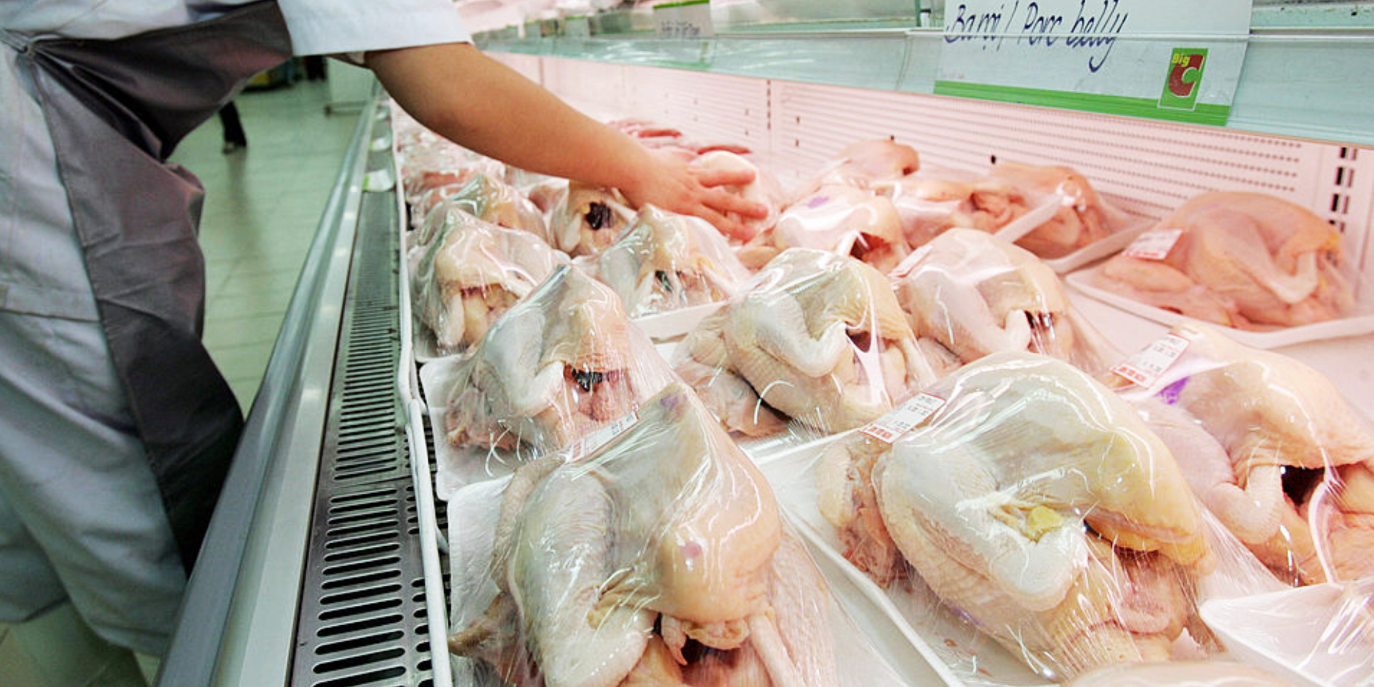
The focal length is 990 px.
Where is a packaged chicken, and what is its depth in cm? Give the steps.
Pixel: (1235, 264)
Opposite edges: (1104, 264), (1340, 267)
Span in pixels = √((1340 − 1104)² + (267 − 264)²) = 236 px
Actual span ≈ 22.0 cm
Depth = focal length × actual span / span in pixels = 990 × 22.0 / 236 = 92.3 cm
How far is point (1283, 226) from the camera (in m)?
0.920
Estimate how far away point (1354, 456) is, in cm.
60.2
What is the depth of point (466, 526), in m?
0.655
